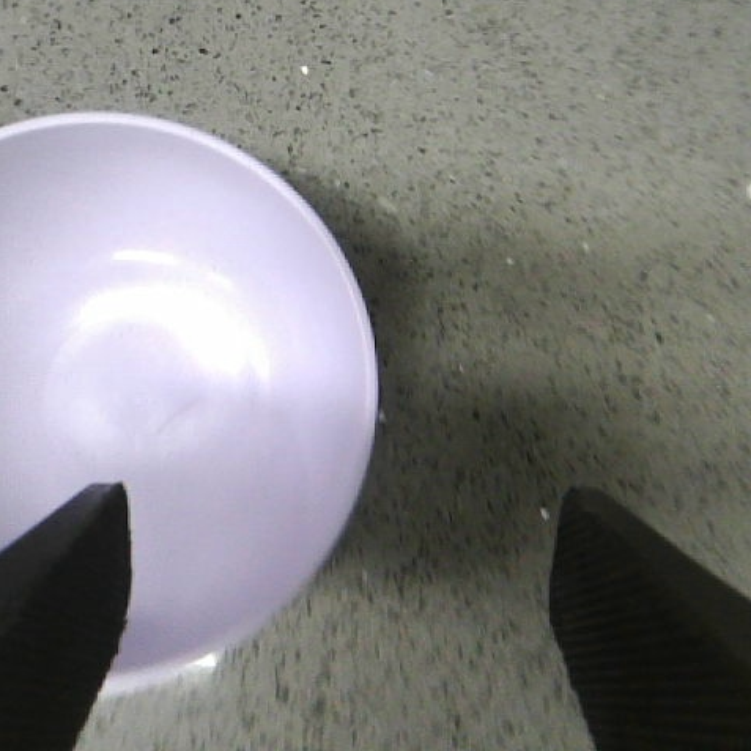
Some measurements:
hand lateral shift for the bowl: 74 mm to the left
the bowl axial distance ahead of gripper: 122 mm
